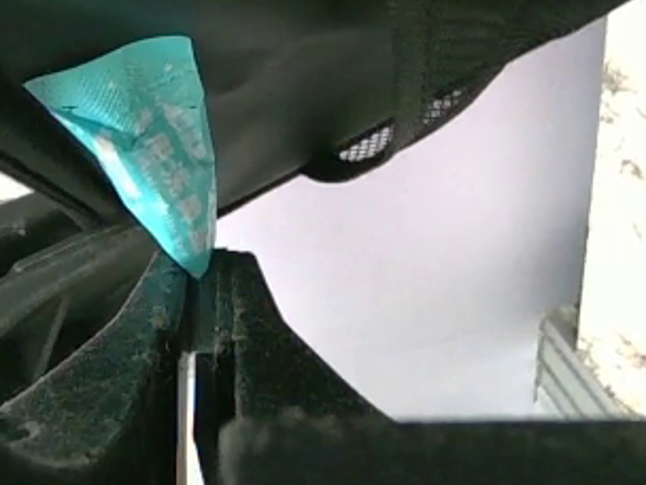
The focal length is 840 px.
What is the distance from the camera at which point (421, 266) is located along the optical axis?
2.122 ft

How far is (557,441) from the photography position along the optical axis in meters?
0.036

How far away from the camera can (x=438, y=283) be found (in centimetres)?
65.9

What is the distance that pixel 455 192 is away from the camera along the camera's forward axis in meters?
0.613

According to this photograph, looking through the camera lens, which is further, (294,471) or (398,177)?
(398,177)

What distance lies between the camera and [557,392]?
69.4cm

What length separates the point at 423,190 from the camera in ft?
1.994

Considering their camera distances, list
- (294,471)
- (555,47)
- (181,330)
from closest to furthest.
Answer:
(294,471)
(181,330)
(555,47)

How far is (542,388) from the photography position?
72.3cm

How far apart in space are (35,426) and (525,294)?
2.083ft

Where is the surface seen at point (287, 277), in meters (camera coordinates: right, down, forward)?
(-0.027, 0.025, 0.629)

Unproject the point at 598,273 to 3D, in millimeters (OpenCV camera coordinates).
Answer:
(187, 20, 595)

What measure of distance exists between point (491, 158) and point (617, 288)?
0.389ft

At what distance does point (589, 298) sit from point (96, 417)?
57.5 cm

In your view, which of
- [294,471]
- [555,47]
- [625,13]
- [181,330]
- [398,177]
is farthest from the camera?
[398,177]

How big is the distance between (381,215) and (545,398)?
9.02 inches

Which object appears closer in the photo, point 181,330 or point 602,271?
point 181,330

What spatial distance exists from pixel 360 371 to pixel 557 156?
0.756 ft

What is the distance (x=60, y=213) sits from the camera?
211 mm

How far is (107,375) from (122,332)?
0.044 feet

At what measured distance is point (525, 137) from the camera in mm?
596

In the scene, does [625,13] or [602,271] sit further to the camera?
[602,271]

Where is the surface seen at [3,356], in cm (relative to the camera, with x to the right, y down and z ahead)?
(-8.6, 3.1, 22.3)
